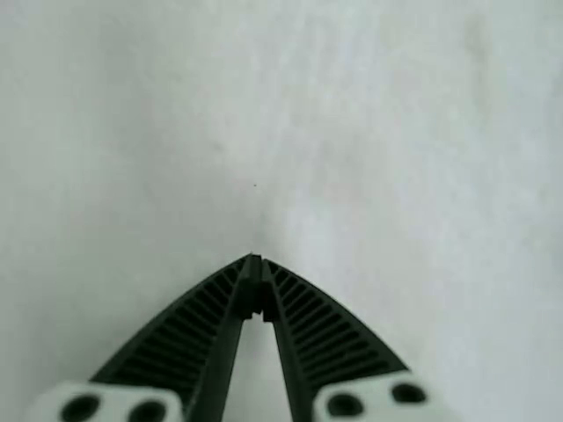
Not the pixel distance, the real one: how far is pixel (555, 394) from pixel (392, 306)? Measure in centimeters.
5.6 cm
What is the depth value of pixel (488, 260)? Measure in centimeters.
13.1 cm
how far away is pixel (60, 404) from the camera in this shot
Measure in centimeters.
7.0 cm
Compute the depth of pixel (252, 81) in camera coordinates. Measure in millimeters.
151 mm
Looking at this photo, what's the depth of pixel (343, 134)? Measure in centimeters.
14.3 cm
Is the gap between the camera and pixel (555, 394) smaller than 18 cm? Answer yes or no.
Yes
